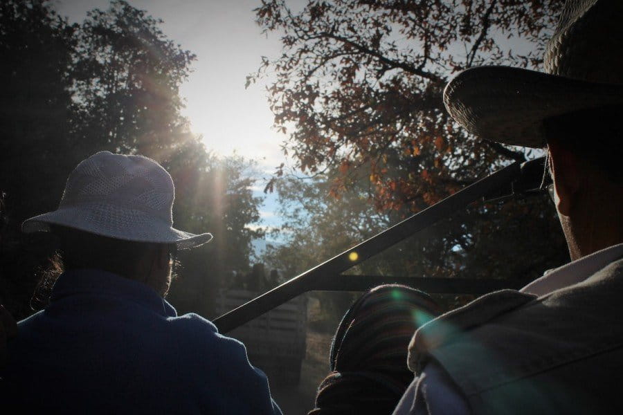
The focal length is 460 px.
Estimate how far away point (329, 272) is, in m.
0.756
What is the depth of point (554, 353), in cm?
36.7
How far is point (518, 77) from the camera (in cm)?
55.6
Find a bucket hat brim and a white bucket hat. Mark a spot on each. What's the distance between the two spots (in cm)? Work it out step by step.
Bucket hat brim: at (115, 224), depth: about 75.4 cm
White bucket hat: at (120, 203), depth: about 80.3 cm
Offset in the image plane: about 3.8 cm
Depth offset = 80.3 - 75.4 = 4.9 cm
Total distance = sqrt(offset in the image plane^2 + depth offset^2) = sqrt(3.8^2 + 4.9^2) = 6.2 cm
